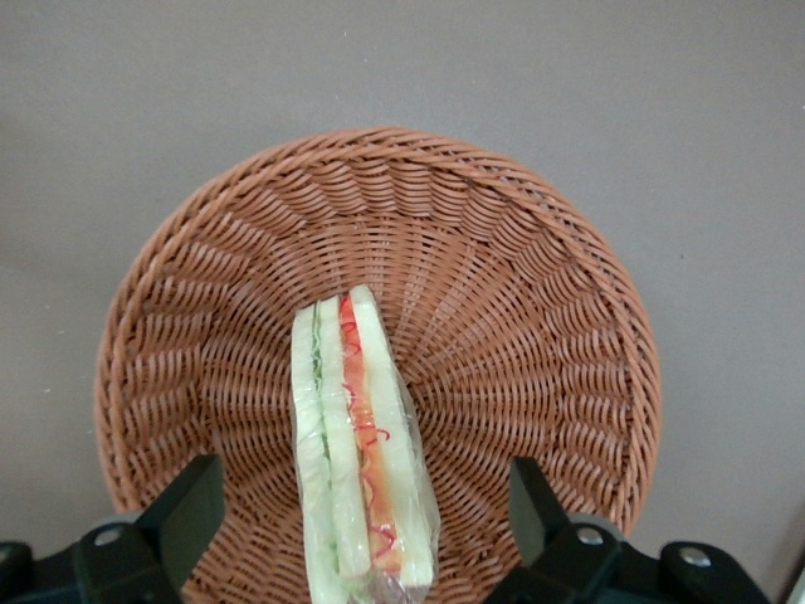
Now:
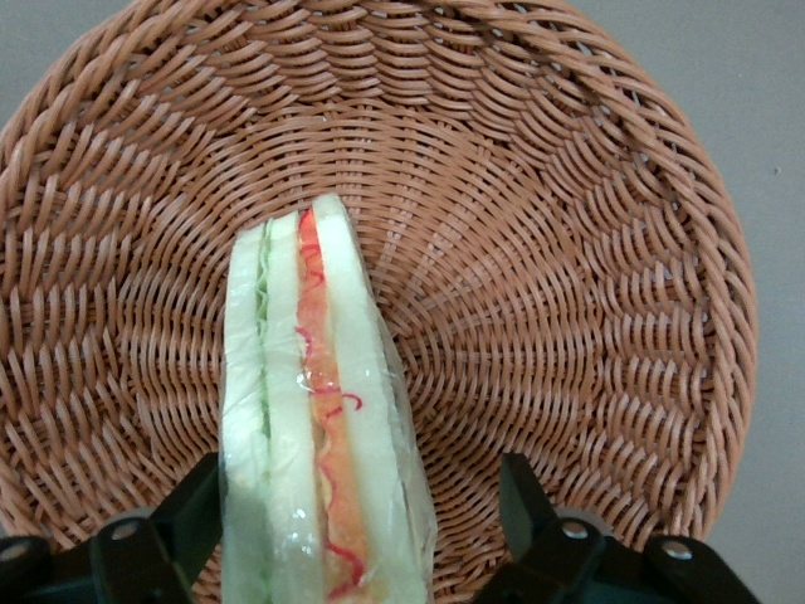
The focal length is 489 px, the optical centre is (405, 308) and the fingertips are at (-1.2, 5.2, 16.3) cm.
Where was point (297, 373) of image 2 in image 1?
[345, 416]
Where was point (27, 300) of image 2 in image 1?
[146, 362]
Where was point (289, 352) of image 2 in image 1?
[339, 402]
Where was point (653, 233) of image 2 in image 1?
[588, 310]
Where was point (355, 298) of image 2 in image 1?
[382, 363]
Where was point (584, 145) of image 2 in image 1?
[539, 250]
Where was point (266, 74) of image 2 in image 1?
[316, 201]
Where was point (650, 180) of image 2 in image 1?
[583, 277]
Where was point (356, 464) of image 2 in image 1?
[388, 475]
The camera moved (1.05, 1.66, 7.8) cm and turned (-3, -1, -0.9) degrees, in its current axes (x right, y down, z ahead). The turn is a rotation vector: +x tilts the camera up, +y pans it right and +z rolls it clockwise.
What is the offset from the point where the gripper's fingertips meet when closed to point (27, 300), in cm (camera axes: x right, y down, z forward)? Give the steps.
Same point in image 1: (146, 362)
Lens distortion: small
With the camera's turn undone = (146, 362) rotated by (3, 1, 0.9) degrees = (157, 332)
Parallax in x = 157 - 27 = 130 px
Pixels from centre = 157 - 405 = -248 px
Depth = (focal length · move right - pixels from centre · move ahead) / parallax = (489 · 1.05 - (-248) · 7.8) / 130 = (513.45 - (-1934.4)) / 130 = 2447.85 / 130 = 18.8 cm
Right of the camera ≈ -14.7 cm
Down from the camera ≈ -0.3 cm
Offset = (right, down, depth) - fingertips = (-14.7, -0.3, 18.8) - (-1.2, 5.2, 16.3) = (-13.5, -5.5, 2.5) cm
Between the fingers? no
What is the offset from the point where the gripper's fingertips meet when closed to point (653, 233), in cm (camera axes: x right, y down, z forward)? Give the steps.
Same point in image 1: (588, 310)
Lens distortion: small
With the camera's turn undone = (588, 310) rotated by (3, 1, 0.9) degrees = (598, 287)
Parallax in x = 598 - 653 = -55 px
Pixels from centre = 598 - 405 = 193 px
Depth = (focal length · move right - pixels from centre · move ahead) / parallax = (489 · 1.05 - 193 · 7.8) / (-55) = (513.45 - 1505.4) / (-55) = -991.95 / (-55) = 18.0 cm
Right of the camera = (x - centre x) · depth / focal length = (653 - 405) · 18.0 / 489 = 9.1 cm
Down from the camera = (y - centre y) · depth / focal length = (233 - 308) · 18.0 / 489 = -2.8 cm
Offset = (right, down, depth) - fingertips = (9.1, -2.8, 18.0) - (-1.2, 5.2, 16.3) = (10.3, -8.0, 1.7) cm
Between the fingers? no
